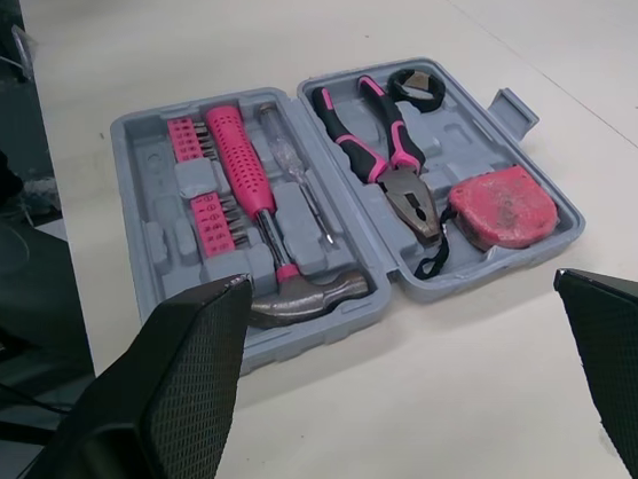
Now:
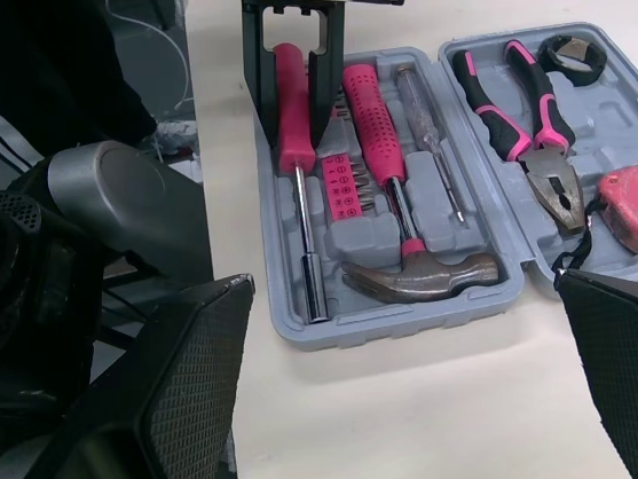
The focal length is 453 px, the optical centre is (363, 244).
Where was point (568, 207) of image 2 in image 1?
[424, 219]
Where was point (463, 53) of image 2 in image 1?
[320, 89]
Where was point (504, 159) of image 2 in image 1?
[365, 182]
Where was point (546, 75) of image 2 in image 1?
[395, 104]
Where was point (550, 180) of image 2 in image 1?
[406, 196]
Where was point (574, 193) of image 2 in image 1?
[428, 205]
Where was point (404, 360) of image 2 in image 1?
[290, 382]
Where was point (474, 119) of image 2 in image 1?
[335, 149]
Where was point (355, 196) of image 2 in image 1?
[227, 231]
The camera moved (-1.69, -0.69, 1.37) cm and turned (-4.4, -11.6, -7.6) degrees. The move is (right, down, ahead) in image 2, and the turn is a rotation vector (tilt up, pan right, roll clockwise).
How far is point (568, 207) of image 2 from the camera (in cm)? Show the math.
Match in image 1: (424, 219)
Lens distortion: small
Without the rotation = (424, 219) rotated by (4.4, 11.6, 7.6) degrees = (527, 197)
Disparity in x = 527 - 568 = -41 px
Pixels from centre = 527 - 363 = 164 px
Depth = (focal length × move right - pixels from centre × move ahead) / disparity = (453 × (-1.69) - 164 × 1.37) / (-41) = (-765.57 - 224.68) / (-41) = -990.25 / (-41) = 24.2 cm
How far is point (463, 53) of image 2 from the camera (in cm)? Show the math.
Match in image 1: (320, 89)
Lens distortion: small
Without the rotation = (320, 89) rotated by (4.4, 11.6, 7.6) degrees = (436, 50)
Disparity in x = 436 - 463 = -27 px
Pixels from centre = 436 - 363 = 73 px
Depth = (focal length × move right - pixels from centre × move ahead) / disparity = (453 × (-1.69) - 73 × 1.37) / (-27) = (-765.57 - 100.01) / (-27) = -865.58 / (-27) = 32.1 cm
